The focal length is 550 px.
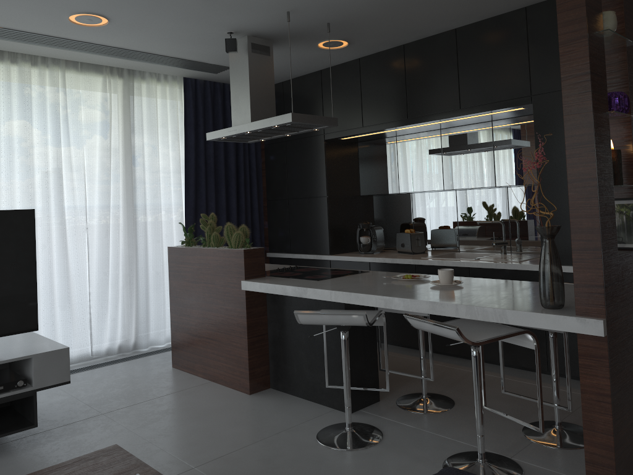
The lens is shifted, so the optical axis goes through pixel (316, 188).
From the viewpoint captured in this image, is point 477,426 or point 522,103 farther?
point 522,103

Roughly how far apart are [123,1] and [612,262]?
9.94 feet

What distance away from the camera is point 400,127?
15.2 ft

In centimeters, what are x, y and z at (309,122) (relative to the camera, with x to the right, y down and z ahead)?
(-5, -46, 374)

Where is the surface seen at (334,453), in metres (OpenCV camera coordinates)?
(0.09, 1.31, 2.71)

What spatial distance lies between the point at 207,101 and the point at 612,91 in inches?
156

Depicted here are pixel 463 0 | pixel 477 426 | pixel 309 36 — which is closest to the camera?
pixel 477 426

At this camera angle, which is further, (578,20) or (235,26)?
(235,26)

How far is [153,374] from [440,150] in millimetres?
3023

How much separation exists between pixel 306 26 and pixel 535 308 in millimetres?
2611

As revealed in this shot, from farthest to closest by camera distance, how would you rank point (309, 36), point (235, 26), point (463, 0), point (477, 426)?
point (309, 36) > point (235, 26) > point (463, 0) > point (477, 426)

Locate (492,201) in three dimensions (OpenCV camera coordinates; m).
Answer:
(1.52, 0.11, 4.72)

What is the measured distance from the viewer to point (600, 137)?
2.09 meters

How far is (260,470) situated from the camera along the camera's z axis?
2.56 m

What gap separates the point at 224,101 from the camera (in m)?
5.71

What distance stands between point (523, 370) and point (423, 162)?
1.96 meters

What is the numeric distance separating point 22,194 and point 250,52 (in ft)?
7.06

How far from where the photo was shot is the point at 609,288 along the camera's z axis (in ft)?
6.77

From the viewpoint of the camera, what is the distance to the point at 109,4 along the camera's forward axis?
341 cm

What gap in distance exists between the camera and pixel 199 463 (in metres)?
2.67

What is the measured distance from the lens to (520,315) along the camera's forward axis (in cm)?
223

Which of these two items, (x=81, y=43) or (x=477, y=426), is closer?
(x=477, y=426)

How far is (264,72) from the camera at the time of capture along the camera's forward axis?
4237 mm
